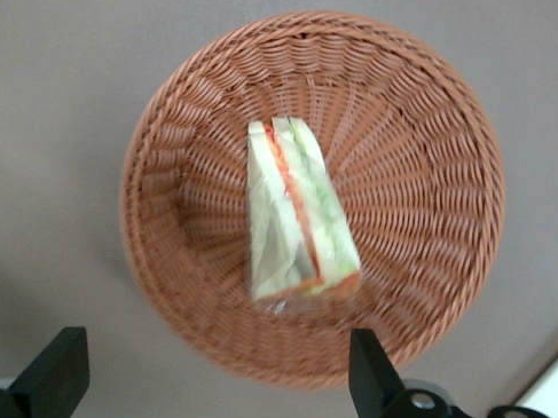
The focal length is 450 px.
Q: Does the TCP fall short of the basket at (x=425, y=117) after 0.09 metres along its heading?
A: yep
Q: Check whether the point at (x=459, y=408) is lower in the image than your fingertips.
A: yep
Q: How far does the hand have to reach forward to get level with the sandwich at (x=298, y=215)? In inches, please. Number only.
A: 5.1
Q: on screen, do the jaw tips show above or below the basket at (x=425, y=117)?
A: below
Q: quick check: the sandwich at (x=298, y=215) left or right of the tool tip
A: right
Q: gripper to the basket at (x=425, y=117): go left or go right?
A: right
